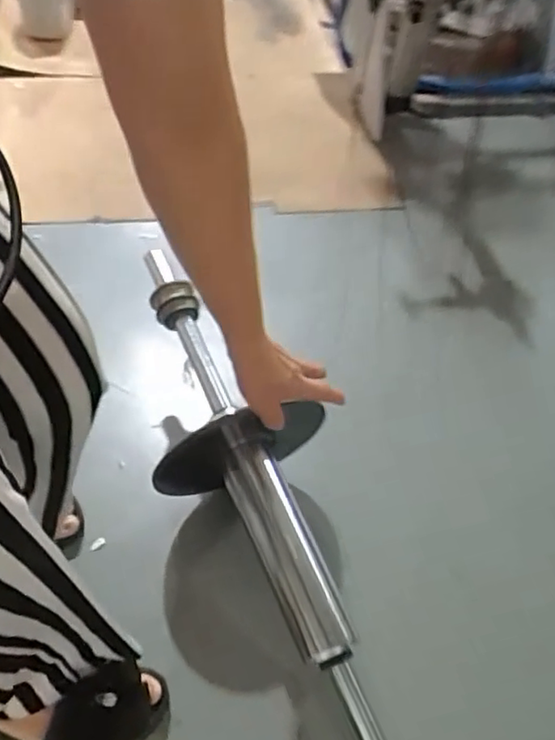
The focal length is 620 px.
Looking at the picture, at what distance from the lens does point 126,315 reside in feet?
4.12

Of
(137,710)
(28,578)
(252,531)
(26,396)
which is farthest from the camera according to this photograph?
(252,531)

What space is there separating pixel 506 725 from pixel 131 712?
499 millimetres

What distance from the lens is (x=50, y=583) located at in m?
0.47

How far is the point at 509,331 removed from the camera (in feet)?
3.77

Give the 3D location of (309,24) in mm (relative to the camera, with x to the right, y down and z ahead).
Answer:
(102, -1095, 2114)

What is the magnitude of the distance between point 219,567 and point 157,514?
0.433 ft

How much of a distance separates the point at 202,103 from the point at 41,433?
0.29 metres

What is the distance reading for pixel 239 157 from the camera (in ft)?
1.50

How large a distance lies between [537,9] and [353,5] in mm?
470

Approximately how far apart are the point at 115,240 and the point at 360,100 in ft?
2.46

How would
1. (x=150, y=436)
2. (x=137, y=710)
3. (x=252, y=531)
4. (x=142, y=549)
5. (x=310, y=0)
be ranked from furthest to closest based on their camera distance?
(x=310, y=0), (x=150, y=436), (x=142, y=549), (x=252, y=531), (x=137, y=710)

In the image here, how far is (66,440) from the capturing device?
1.808 ft

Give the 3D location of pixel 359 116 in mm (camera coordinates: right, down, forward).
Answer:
(202, -620, 1607)

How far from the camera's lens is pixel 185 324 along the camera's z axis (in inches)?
35.75

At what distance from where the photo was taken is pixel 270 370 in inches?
22.79

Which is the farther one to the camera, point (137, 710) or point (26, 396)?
point (137, 710)

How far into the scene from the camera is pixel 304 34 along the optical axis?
210.2cm

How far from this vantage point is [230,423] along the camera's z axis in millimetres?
828

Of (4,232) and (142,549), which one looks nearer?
(4,232)

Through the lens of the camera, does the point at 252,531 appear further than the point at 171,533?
No

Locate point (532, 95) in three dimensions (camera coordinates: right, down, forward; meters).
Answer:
(0.667, -0.711, 1.706)

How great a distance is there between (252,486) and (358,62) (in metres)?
1.24
